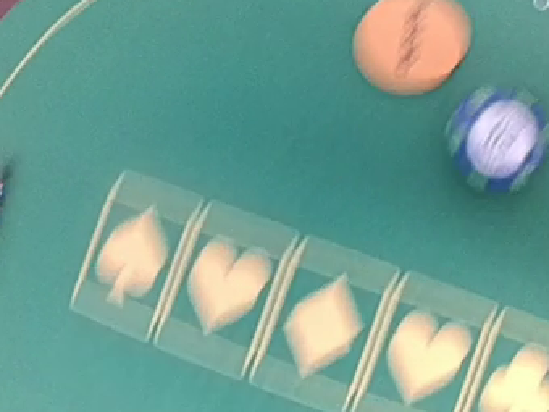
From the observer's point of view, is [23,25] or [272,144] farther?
[23,25]

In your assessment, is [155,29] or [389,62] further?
[155,29]

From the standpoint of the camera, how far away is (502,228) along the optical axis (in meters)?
0.221

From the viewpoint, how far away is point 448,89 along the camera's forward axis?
23.6 cm

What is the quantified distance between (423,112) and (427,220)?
4.9 cm

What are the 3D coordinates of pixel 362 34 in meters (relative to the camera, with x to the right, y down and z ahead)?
(0.039, -0.079, 0.243)

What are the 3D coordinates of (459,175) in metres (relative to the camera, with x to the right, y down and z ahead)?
(0.080, -0.014, 0.228)

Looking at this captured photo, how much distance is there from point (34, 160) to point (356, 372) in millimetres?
184

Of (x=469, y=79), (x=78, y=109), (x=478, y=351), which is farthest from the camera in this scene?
(x=78, y=109)

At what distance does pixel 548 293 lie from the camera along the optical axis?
21.3 centimetres

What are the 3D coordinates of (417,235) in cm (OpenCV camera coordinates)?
(6.0, 1.2, 22.6)

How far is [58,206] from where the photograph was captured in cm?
25.1

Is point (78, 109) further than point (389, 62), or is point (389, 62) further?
point (78, 109)

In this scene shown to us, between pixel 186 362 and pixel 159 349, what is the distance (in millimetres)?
14

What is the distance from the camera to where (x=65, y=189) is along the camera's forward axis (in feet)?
0.826

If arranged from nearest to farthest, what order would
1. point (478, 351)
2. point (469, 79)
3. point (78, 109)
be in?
point (478, 351)
point (469, 79)
point (78, 109)

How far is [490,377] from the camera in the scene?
21.0 centimetres

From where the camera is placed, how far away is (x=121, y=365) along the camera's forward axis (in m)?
0.232

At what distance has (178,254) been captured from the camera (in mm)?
238

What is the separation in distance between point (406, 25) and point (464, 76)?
0.036 m

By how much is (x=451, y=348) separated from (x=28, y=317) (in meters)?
0.195

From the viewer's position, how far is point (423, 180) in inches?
9.04

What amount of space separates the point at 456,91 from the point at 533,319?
10.7 cm
